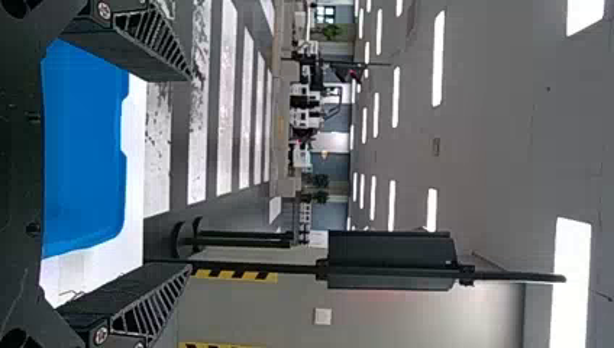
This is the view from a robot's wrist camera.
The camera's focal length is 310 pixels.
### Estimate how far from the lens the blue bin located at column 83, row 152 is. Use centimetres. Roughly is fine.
43 cm.

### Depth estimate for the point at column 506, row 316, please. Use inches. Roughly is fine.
94 in.

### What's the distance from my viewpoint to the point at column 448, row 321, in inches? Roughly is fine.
95 in.

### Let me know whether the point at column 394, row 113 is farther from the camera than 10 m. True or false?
False.

